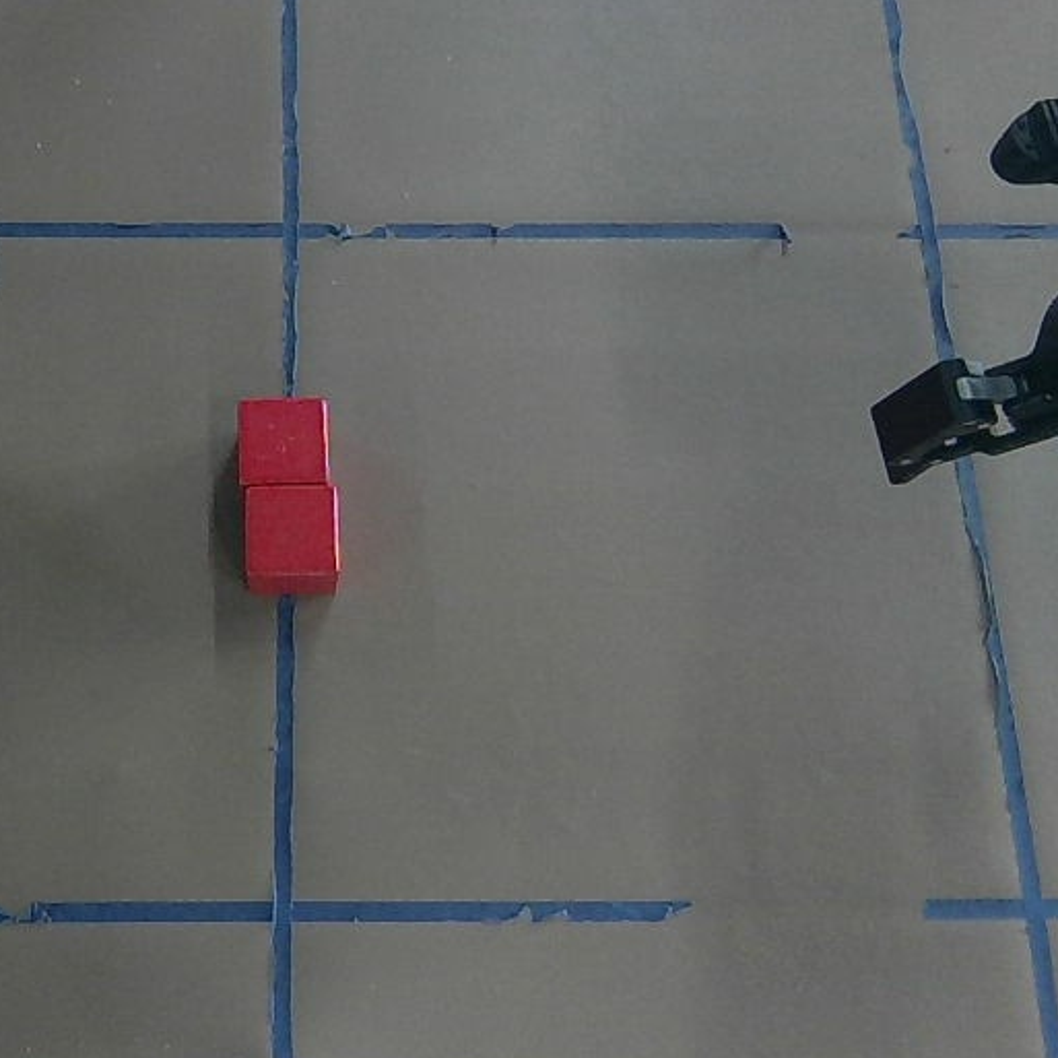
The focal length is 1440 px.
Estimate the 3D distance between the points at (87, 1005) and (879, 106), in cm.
72.2
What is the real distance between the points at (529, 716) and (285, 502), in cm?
18.0
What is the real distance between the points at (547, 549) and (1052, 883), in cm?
31.5
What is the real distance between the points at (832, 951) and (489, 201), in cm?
46.8
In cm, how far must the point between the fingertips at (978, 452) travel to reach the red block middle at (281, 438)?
35.2
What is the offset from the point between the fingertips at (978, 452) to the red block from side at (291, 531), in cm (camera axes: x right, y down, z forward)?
-33.1, 4.5, 8.8
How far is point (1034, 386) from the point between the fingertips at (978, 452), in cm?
11.5
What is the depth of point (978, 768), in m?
0.789
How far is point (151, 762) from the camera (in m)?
0.784
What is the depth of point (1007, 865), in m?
0.766
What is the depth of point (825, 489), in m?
0.845
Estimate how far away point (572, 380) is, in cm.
86.1
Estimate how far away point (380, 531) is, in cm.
83.0
